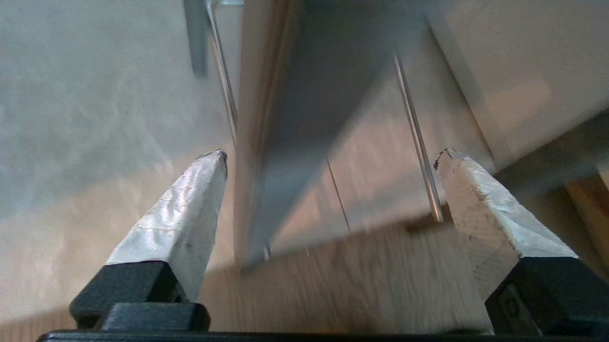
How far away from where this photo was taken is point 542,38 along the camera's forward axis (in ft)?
1.694

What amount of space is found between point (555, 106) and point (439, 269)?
0.363 meters

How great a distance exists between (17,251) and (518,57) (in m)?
0.888

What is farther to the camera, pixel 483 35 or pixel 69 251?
pixel 483 35

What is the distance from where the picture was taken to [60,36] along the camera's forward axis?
0.588 m

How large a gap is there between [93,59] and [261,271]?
0.516 metres

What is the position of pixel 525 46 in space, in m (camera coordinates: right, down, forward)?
(0.393, -0.228, 0.543)

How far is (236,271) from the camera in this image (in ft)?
1.744

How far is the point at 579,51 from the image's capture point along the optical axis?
472 millimetres

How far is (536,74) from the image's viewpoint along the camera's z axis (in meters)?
0.533

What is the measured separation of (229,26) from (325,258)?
21.78 inches

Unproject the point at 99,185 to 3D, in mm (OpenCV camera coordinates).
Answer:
(-346, 19, 514)

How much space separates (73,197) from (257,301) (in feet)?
1.144

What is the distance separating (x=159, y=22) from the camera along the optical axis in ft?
2.147

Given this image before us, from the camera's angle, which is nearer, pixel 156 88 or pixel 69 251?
pixel 69 251

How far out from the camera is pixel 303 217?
0.593m

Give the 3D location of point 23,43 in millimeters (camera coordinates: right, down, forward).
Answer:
(-520, -242, 564)

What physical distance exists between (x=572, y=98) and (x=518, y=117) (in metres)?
0.092

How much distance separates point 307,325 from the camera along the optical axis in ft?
1.739

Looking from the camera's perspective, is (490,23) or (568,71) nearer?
(568,71)

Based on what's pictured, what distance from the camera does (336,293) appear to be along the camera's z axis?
56.1 cm
